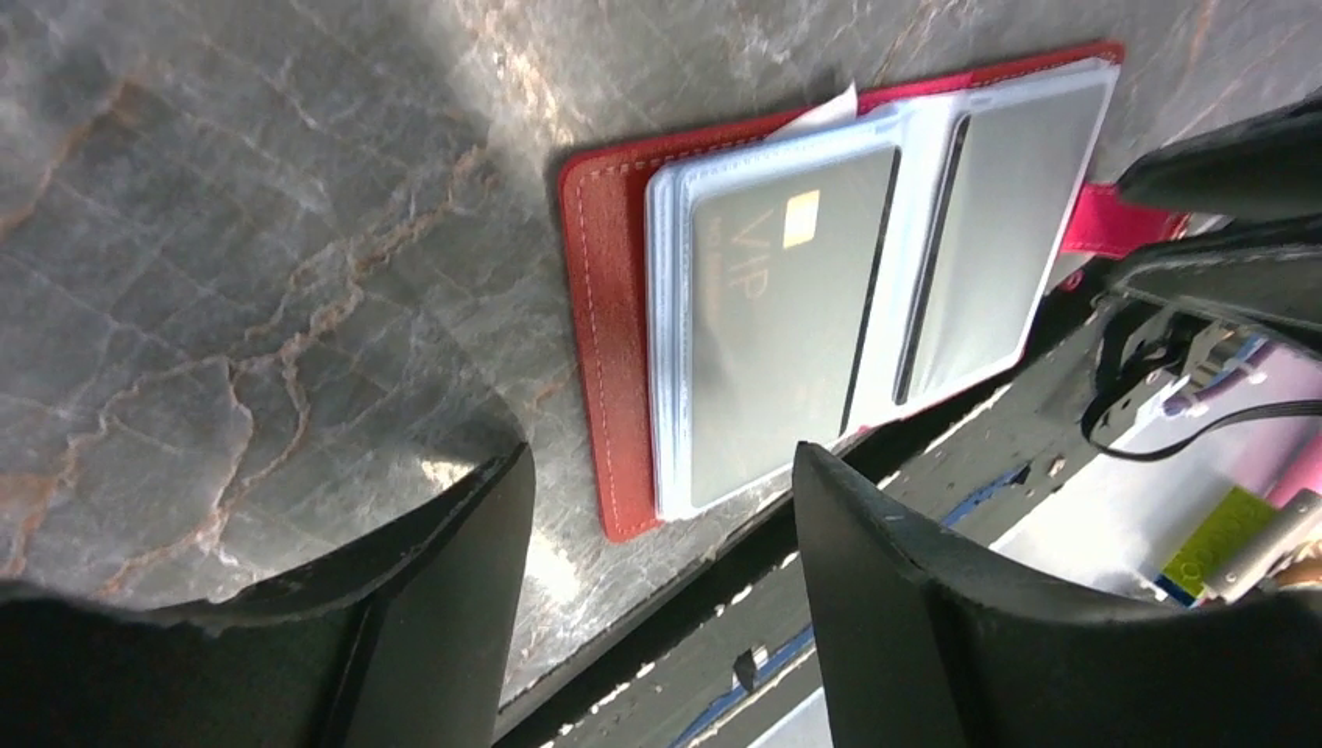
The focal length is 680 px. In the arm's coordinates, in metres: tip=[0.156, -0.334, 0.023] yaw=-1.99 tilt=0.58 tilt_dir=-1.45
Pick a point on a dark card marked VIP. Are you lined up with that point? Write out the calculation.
Dark card marked VIP: at (780, 329)
Spot straight below the gripper: (630, 422)
Offset right in the picture ≈ 0.035 m
Offset up in the picture ≈ 0.020 m
Picture right, in the arm's axes = (cos(yaw), sin(yaw)) = (cos(-1.99), sin(-1.99)) = (-0.407, -0.913)
Picture up, in the arm's axes = (-sin(yaw), cos(yaw)) = (0.913, -0.407)
Move = offset right × picture right + offset up × picture up = 0.035 × (-0.407, -0.913) + 0.020 × (0.913, -0.407) = (0.004, -0.040) m
New position = tip + move = (0.156, -0.334) + (0.004, -0.040) = (0.160, -0.374) m
Length of the move = √(0.004² + (-0.040)²) = 0.040 m
Lined up (within 0.02 m)? 0.040 ≥ 0.02, so no
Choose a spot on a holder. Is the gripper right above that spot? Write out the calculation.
Holder: at (608, 310)
Spot straight below the gripper: (630, 422)
Offset right in the picture ≈ -0.004 m
Offset up in the picture ≈ 0.031 m
Picture right, in the arm's axes = (cos(yaw), sin(yaw)) = (cos(-1.99), sin(-1.99)) = (-0.407, -0.913)
Picture up, in the arm's axes = (-sin(yaw), cos(yaw)) = (0.913, -0.407)
Move = offset right × picture right + offset up × picture up = -0.004 × (-0.407, -0.913) + 0.031 × (0.913, -0.407) = (0.030, -0.009) m
New position = tip + move = (0.156, -0.334) + (0.030, -0.009) = (0.186, -0.343) m
Length of the move = √(0.030² + (-0.009)²) = 0.031 m
Lined up (within 0.02 m)? 0.031 ≥ 0.02, so no
